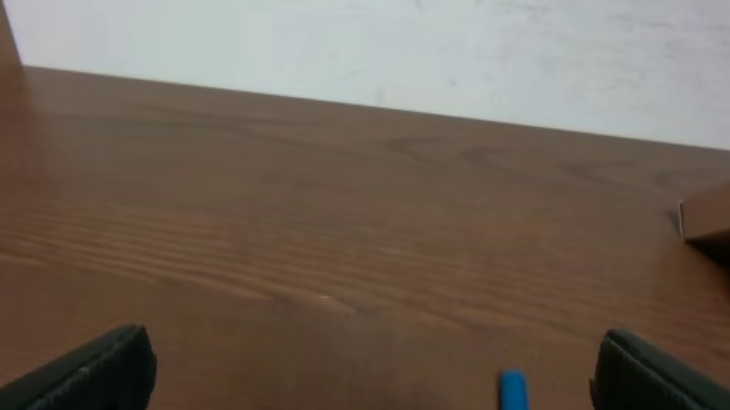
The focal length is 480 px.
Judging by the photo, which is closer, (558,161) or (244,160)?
(244,160)

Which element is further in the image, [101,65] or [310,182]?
[101,65]

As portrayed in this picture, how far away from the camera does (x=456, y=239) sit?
0.407m

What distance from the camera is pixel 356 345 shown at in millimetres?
310

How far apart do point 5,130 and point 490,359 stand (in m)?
0.540

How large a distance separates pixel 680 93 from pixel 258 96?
52.3cm

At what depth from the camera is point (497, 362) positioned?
30.5 cm

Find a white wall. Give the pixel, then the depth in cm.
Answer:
[412,6], 54.9 cm

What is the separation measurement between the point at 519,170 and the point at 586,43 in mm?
178

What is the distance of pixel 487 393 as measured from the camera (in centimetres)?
28.7

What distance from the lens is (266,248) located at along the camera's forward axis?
38.3 centimetres

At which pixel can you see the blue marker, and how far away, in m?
(515, 409), 0.264 m

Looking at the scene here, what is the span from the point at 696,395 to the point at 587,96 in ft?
1.894

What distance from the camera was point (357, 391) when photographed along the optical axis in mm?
282

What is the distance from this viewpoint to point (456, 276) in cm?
36.8

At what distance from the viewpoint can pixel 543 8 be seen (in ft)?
1.732

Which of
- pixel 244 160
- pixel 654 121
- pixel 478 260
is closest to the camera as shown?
pixel 478 260

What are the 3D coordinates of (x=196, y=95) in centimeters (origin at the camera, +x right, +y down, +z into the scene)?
(-22.1, -14.4, 62.4)

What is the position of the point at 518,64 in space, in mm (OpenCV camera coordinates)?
(185, -170, 566)
